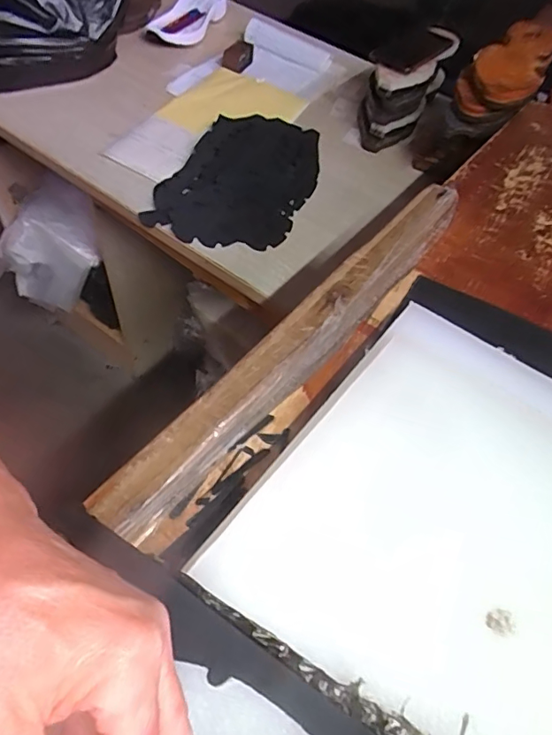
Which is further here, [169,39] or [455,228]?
[169,39]

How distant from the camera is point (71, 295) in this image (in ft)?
4.261

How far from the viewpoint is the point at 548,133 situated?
0.599 meters

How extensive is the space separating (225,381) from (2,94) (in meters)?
0.829

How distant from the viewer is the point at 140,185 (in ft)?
2.624

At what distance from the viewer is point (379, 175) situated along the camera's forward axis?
0.887 metres

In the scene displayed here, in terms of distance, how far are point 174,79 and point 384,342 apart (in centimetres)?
87.1

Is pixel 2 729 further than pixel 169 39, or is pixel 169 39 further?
pixel 169 39

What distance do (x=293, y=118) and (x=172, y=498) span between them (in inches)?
31.36

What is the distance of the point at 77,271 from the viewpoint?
1.208 metres

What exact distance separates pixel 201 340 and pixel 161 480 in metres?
1.010

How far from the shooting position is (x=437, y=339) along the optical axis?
14.95 inches

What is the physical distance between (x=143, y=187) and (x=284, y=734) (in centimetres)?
75.6

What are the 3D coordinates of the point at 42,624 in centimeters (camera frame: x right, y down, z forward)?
(-7.7, 8.5, 16.6)

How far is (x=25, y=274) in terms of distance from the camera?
3.961ft

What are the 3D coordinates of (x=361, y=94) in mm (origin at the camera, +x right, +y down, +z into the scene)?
(170, -542, 1001)

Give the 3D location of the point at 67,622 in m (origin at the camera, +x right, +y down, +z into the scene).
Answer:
(-0.070, 0.086, 0.169)

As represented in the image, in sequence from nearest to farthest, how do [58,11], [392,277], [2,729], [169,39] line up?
[2,729]
[392,277]
[58,11]
[169,39]

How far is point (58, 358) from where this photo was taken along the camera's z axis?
150.0cm

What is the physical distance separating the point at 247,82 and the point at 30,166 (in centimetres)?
52.1

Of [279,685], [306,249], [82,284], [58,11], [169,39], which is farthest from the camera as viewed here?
[82,284]

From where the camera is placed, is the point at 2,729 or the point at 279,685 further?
the point at 279,685

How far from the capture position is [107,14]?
2.853 feet
